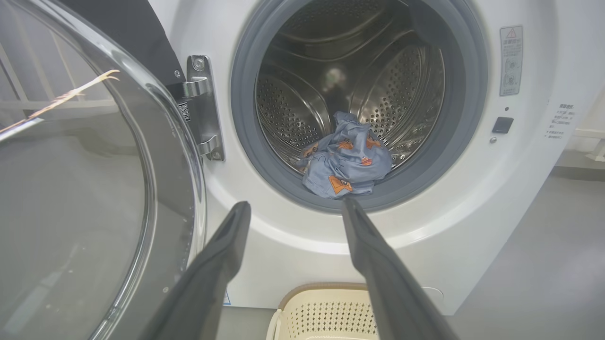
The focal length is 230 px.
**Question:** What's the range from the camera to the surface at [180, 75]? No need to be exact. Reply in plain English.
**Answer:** Depth: 24 cm.

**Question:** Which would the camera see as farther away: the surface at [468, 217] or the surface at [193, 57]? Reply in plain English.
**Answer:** The surface at [468, 217], I'd say.

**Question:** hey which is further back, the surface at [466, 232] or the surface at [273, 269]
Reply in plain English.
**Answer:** Probably the surface at [273, 269].

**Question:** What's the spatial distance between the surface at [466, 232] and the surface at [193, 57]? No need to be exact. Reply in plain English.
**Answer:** Around 48 cm.

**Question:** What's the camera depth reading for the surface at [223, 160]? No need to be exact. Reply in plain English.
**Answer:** It's about 35 cm away.

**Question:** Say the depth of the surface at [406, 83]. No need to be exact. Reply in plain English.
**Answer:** I'd say 58 cm.

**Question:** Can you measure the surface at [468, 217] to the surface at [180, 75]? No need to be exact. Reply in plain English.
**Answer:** approx 45 cm

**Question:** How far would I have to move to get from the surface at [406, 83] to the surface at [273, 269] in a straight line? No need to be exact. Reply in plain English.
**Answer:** roughly 55 cm

